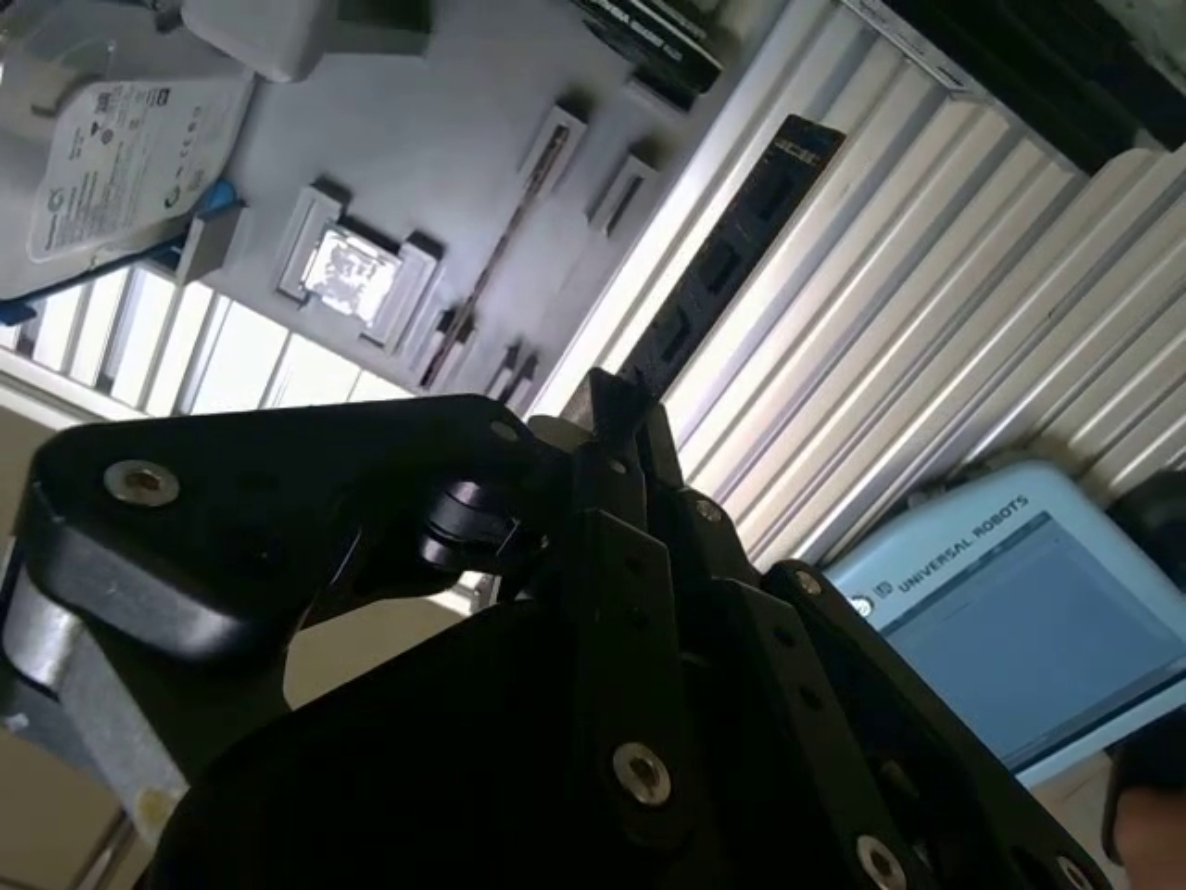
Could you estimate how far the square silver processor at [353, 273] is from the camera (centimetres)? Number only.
33

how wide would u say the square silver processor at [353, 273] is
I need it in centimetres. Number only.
4

